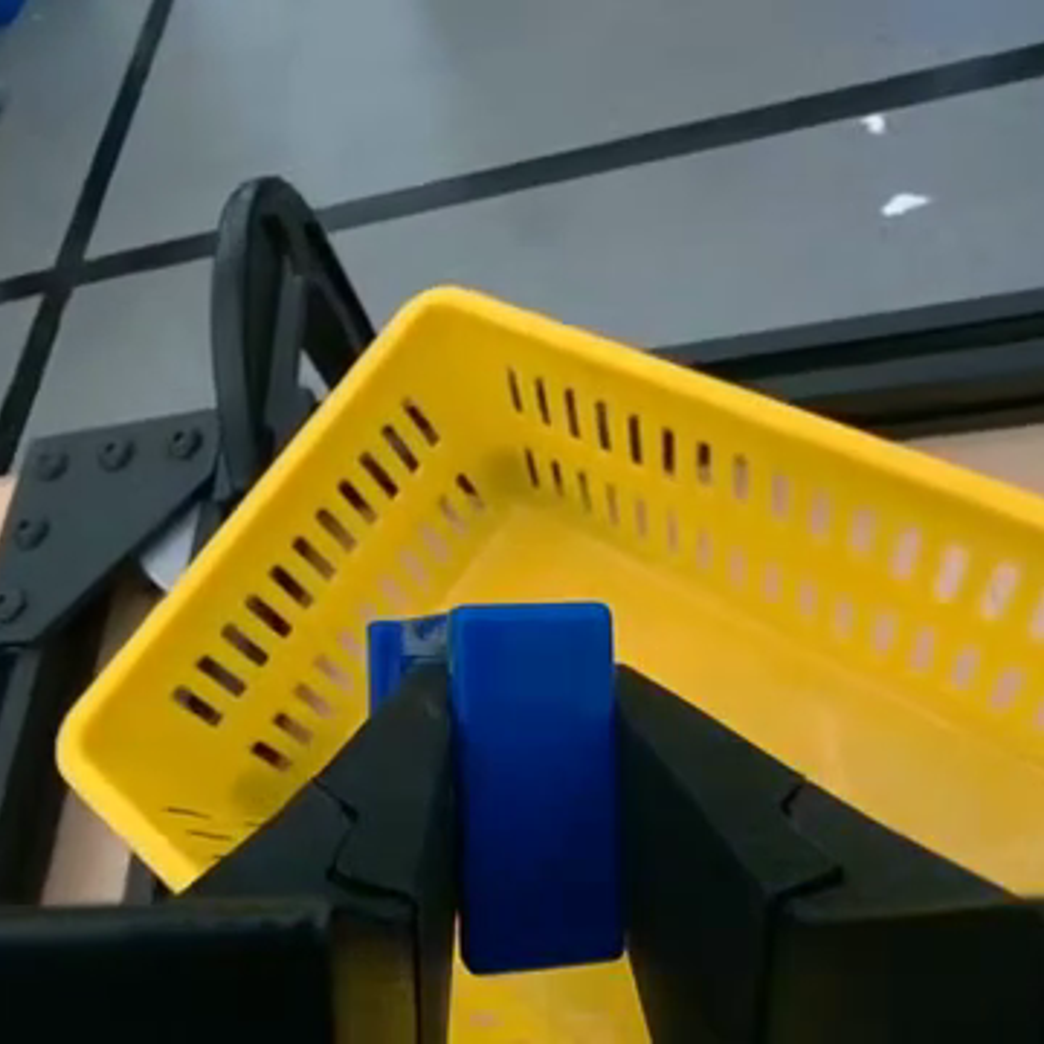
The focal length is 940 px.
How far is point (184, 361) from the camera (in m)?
1.637
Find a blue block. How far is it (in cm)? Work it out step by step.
Location: (532, 767)
Edges: (530, 607), (542, 967)
Apparent size = sqrt((542 - 530)^2 + (967 - 607)^2) = 360 px
Actual size: about 3.3 cm
Distance from the camera = focal length * actual size / apparent size = 940 * 3.3 / 360 = 8.6 cm
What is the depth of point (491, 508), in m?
0.219
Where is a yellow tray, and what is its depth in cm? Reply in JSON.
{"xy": [801, 584], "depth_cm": 17.4}
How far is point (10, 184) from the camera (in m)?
2.153
